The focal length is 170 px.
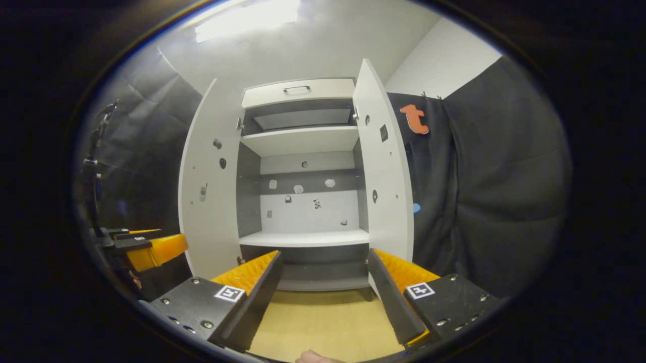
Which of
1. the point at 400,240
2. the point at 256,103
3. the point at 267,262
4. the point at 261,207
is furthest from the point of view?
the point at 261,207

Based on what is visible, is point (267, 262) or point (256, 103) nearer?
point (267, 262)

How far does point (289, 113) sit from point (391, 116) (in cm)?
50.1

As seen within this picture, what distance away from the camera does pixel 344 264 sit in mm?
695

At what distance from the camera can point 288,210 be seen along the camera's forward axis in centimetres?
75.2

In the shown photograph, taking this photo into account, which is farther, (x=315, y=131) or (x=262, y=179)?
(x=262, y=179)

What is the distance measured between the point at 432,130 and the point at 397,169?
0.88 meters

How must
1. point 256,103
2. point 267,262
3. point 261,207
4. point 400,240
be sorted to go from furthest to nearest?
point 261,207
point 256,103
point 400,240
point 267,262

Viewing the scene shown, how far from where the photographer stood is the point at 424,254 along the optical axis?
2.616ft

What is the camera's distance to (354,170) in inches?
30.78

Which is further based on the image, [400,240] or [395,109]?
[395,109]

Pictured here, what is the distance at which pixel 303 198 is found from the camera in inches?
30.00

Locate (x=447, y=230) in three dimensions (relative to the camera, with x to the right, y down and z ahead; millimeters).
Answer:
(786, 323, 772)

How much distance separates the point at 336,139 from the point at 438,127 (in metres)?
0.77

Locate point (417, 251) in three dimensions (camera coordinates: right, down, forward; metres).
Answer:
(0.578, 0.462, 0.800)

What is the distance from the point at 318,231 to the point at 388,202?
49.5 cm

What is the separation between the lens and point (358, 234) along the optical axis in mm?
574

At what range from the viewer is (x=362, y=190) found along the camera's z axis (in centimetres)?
64.9

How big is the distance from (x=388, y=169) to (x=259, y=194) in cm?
61.4

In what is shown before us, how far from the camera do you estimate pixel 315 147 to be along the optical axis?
0.72 metres

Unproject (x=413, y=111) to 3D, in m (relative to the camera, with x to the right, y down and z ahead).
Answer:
(0.595, -0.561, 0.856)

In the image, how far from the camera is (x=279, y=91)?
54.1cm

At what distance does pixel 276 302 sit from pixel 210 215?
534mm
